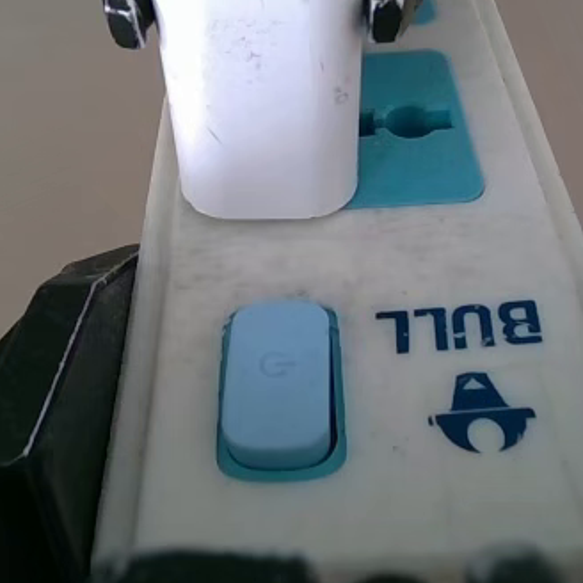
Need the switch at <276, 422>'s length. 1.8 cm.
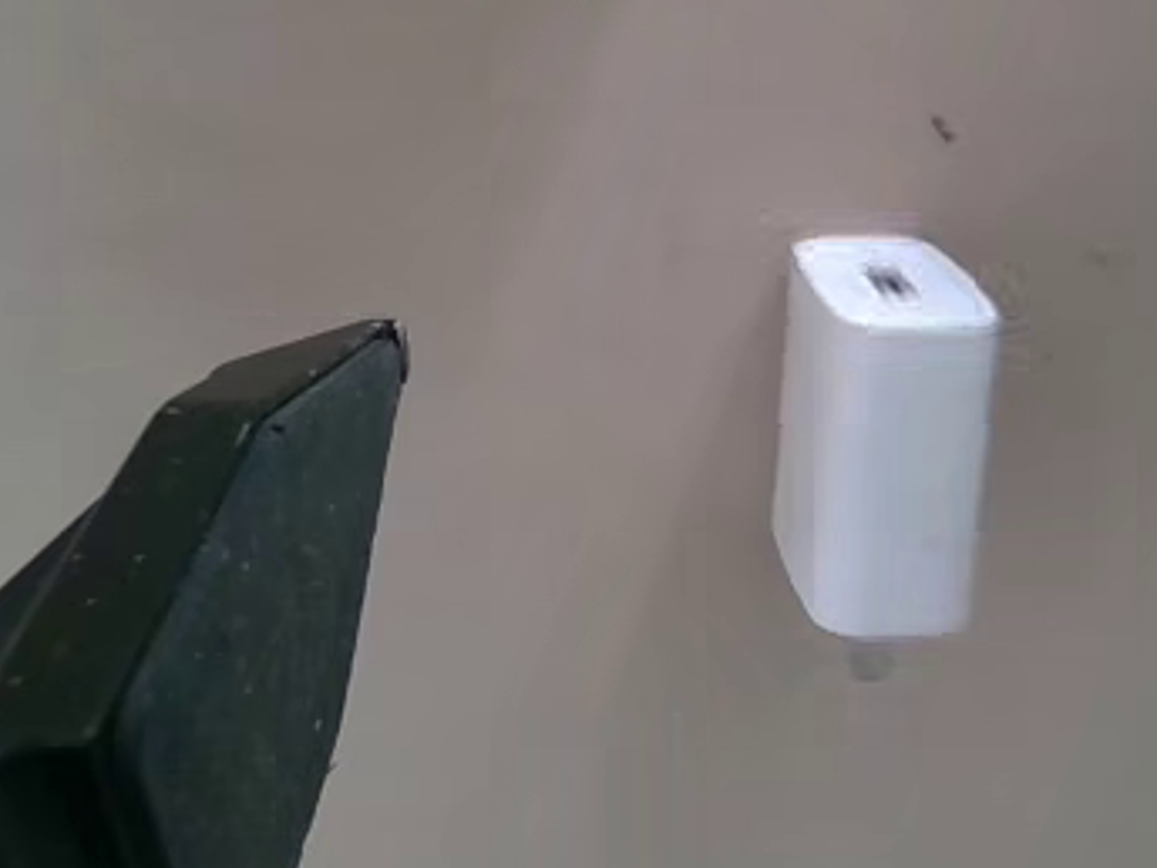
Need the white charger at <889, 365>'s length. 5.8 cm.
